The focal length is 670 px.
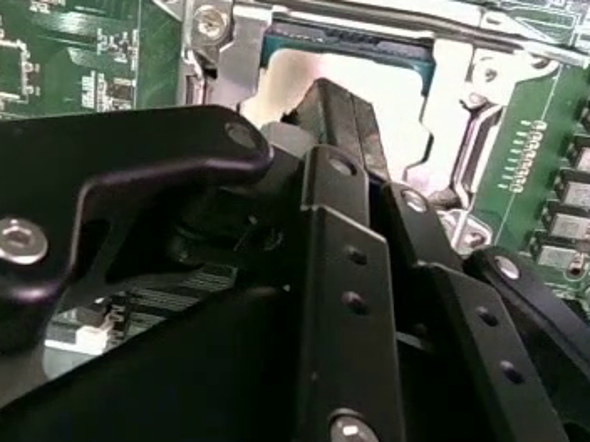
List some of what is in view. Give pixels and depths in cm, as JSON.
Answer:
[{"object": "cpu", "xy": [292, 81], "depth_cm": 16.5}]

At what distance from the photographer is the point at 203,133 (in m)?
0.110

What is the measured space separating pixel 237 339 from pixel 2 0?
0.130m

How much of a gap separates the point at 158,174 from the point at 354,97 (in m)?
0.077

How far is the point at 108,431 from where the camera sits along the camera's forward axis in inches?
2.56

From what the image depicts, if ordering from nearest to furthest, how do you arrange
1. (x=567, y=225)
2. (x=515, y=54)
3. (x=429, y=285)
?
(x=429, y=285) → (x=515, y=54) → (x=567, y=225)

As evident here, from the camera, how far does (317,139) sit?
145 mm

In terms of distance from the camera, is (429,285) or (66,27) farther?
(66,27)

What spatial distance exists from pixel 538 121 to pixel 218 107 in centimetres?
9.6

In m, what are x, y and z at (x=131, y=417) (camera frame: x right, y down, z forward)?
(-0.016, 0.019, 0.067)

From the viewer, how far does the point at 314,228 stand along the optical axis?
9.8 centimetres

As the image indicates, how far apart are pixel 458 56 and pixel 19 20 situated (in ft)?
0.373

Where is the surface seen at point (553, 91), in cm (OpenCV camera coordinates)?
(6.7, -3.4, 17.0)

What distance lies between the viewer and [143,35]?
0.556 ft

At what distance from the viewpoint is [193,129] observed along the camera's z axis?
0.360 feet

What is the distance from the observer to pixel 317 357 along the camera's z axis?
0.074 metres

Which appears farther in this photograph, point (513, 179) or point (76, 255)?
point (513, 179)

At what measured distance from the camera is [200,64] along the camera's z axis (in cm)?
16.7
